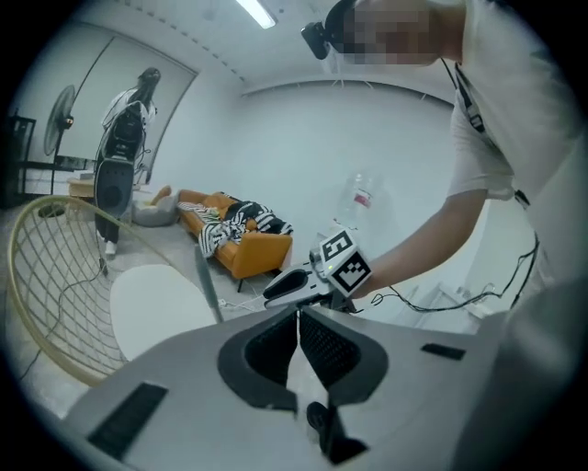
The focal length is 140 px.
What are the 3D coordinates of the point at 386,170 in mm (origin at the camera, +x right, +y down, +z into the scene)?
(865, -636, 1147)

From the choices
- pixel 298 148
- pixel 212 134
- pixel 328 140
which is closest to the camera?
pixel 328 140

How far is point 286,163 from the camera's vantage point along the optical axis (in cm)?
162.2

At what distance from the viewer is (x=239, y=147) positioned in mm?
2003

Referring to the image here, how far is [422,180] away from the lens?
999mm

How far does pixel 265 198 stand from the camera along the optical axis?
1.759 meters

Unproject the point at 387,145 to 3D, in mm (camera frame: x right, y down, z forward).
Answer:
(913, -917, 1122)

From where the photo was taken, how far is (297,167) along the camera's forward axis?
1557 millimetres

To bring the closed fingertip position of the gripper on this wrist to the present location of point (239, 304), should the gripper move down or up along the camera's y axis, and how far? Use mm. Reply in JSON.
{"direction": "down", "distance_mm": 502}

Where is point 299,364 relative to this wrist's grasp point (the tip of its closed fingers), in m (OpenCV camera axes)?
(0.011, 0.860, 0.667)

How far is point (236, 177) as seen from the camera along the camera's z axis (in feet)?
6.582

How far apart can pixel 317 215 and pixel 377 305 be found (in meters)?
1.112

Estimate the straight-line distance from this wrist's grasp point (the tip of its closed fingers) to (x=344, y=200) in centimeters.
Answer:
105.6

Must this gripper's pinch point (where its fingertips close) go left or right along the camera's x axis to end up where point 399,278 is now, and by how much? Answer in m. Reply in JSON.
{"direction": "right", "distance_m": 0.181}

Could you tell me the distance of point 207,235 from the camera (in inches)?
46.41

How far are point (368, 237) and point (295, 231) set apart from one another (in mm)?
783

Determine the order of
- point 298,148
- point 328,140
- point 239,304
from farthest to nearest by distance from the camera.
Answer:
point 298,148, point 328,140, point 239,304

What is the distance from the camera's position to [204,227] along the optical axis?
123.8 centimetres

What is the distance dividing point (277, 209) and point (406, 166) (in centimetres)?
147.4

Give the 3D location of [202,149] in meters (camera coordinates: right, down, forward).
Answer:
(-1.699, -1.554, 1.975)

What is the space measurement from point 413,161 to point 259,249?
66.33 inches

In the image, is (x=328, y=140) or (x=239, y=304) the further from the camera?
(x=328, y=140)

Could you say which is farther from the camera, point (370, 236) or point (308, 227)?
point (308, 227)

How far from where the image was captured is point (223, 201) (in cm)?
183.1

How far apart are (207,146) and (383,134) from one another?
2748 millimetres

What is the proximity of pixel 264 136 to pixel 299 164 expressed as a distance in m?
0.841

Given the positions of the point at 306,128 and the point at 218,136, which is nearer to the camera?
the point at 306,128
